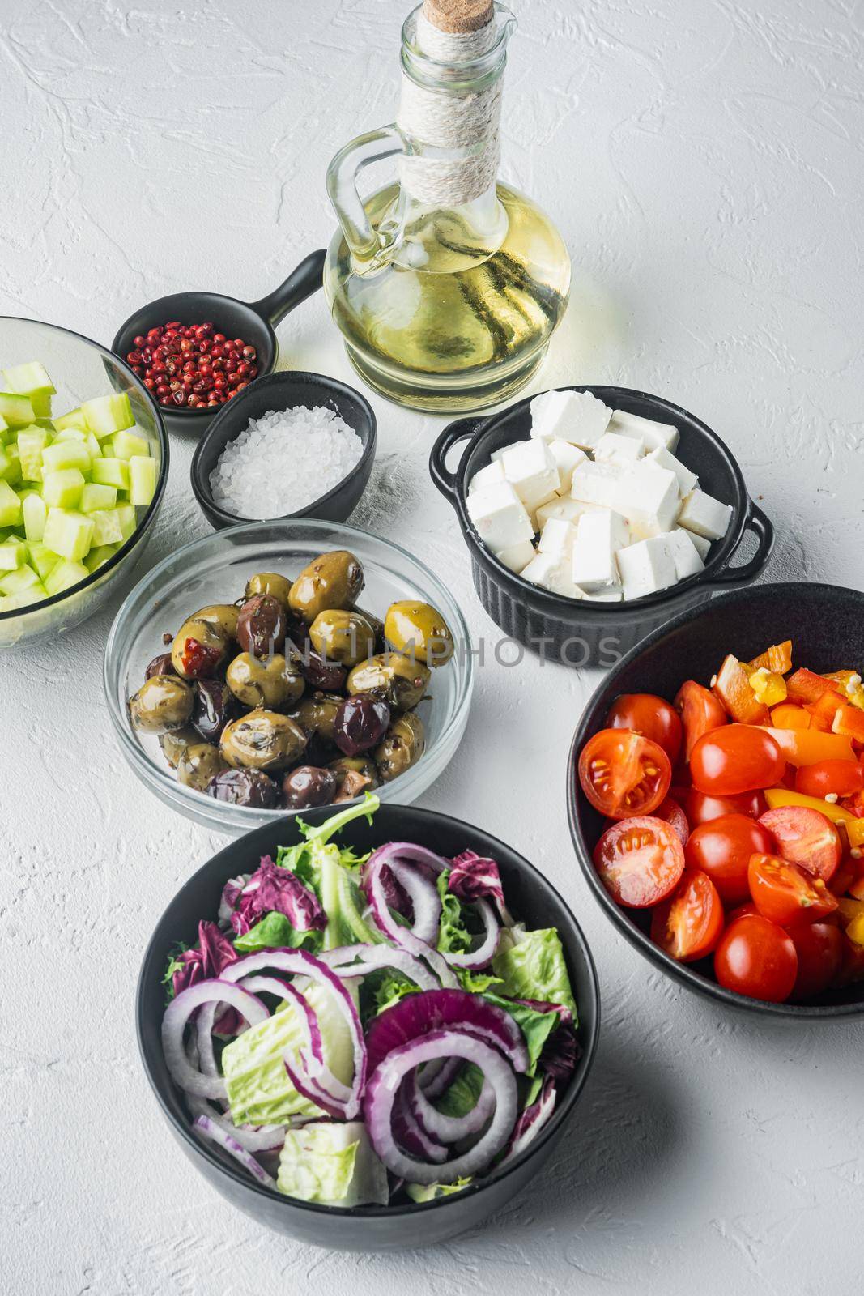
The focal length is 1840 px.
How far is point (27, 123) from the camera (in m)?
0.909
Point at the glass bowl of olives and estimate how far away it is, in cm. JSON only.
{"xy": [287, 674], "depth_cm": 67.1}
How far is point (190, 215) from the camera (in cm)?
87.7
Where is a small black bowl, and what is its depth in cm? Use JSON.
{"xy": [401, 1217], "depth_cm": 55.3}
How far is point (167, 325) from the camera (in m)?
0.801
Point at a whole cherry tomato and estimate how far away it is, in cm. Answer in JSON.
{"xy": [728, 853], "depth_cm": 62.3}
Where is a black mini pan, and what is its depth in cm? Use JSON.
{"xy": [228, 324], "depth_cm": 80.7}
